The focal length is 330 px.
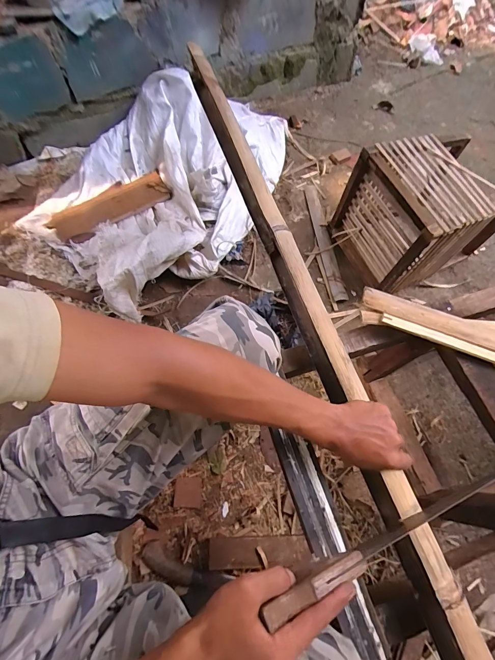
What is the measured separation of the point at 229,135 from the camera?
0.645 m

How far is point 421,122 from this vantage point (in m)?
1.319

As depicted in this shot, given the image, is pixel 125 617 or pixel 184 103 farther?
pixel 184 103

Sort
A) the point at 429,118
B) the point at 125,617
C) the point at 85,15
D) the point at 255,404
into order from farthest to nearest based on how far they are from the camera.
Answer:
the point at 429,118
the point at 85,15
the point at 125,617
the point at 255,404

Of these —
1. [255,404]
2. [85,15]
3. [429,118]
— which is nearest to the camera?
[255,404]

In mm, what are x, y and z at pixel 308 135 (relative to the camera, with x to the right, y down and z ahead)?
(249, -796, 1334)

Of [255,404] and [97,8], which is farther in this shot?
[97,8]

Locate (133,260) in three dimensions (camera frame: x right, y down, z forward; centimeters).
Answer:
(-27.7, -16.8, 79.0)

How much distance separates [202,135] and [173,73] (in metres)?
0.260

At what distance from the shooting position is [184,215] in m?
1.058

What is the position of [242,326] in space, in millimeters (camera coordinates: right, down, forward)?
(-6, -5, 391)

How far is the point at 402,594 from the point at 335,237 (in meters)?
0.907

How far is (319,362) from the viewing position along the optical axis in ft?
1.790

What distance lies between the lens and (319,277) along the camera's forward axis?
1027 millimetres

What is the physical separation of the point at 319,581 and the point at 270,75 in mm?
1696

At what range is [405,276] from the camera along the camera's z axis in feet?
3.078

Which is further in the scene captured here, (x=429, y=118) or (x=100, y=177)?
(x=429, y=118)

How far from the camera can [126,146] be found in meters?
1.132

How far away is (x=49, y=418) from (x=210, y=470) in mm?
473

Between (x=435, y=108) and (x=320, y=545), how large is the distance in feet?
5.649

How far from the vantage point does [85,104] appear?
1.119m

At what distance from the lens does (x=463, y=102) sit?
1422mm

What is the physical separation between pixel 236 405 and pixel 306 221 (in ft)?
3.104
